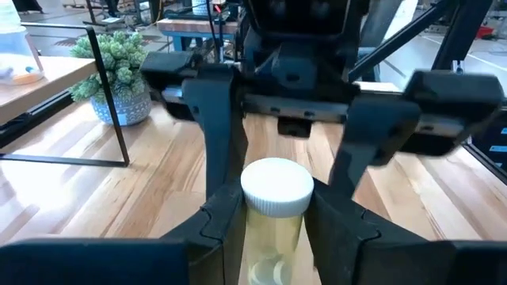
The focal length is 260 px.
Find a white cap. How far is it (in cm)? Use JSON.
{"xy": [277, 180], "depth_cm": 9.5}
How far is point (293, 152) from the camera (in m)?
0.391
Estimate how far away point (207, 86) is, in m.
0.133
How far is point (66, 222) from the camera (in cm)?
27.1
